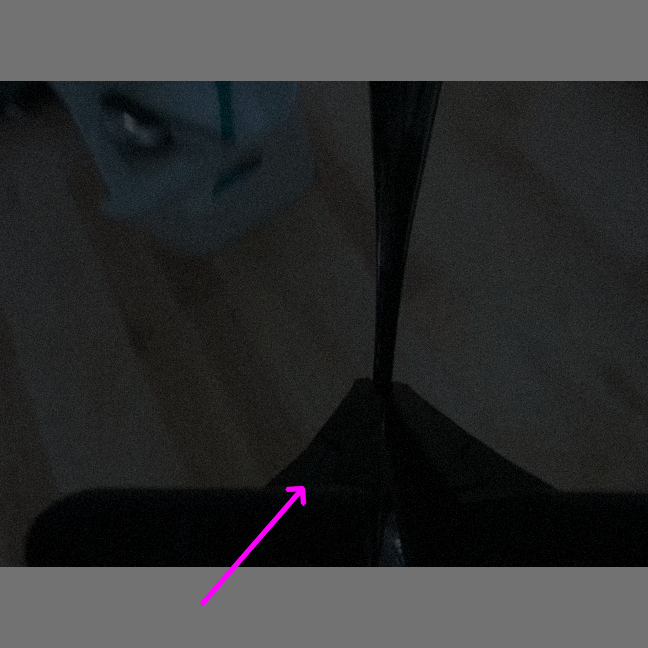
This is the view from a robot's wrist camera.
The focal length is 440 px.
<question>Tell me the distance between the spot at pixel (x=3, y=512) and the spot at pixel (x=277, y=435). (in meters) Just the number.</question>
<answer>0.206</answer>
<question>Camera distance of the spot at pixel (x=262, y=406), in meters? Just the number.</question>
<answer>0.291</answer>
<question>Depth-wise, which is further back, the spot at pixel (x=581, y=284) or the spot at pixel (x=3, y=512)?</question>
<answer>spot at pixel (x=3, y=512)</answer>
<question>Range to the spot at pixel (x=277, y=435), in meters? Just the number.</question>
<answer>0.283</answer>
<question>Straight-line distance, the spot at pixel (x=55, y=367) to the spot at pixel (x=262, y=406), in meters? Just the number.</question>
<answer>0.170</answer>
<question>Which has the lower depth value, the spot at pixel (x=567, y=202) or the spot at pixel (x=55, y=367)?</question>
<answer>spot at pixel (x=567, y=202)</answer>
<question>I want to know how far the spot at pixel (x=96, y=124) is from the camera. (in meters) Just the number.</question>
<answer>0.339</answer>
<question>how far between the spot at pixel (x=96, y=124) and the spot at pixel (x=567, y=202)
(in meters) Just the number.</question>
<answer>0.345</answer>
